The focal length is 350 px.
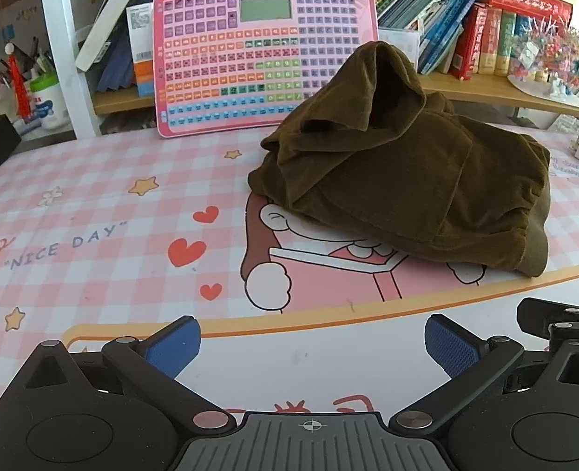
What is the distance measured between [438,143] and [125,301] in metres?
0.279

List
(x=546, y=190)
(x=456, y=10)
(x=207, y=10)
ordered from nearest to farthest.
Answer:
(x=546, y=190) < (x=207, y=10) < (x=456, y=10)

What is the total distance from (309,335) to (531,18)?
2.288ft

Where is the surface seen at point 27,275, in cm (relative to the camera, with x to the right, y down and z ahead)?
(-25.9, 3.8, 26.8)

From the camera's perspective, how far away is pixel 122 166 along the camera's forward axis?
0.400 meters

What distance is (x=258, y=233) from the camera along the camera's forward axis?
299 mm

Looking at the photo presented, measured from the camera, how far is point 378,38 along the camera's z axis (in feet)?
1.400

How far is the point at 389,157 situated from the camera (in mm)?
261

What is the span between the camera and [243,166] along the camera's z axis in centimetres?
38.1

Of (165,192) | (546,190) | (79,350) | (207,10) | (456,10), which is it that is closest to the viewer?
(79,350)

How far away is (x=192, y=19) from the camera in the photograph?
394 mm

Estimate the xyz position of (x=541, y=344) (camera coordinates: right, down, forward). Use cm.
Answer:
(18.5, 8.2, 19.9)

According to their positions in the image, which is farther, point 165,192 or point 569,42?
point 569,42

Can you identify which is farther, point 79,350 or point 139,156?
point 139,156

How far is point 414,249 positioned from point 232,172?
213 mm

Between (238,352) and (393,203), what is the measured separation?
0.513ft

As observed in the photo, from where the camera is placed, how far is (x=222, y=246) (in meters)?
0.289

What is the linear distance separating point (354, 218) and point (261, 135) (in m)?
0.217

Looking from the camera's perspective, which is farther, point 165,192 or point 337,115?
point 165,192

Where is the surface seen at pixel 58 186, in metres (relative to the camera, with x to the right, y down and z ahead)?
(-0.304, -0.063, 0.379)

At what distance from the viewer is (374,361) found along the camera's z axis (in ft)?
0.681

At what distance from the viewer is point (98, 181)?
0.380 metres

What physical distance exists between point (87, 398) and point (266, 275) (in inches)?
8.06
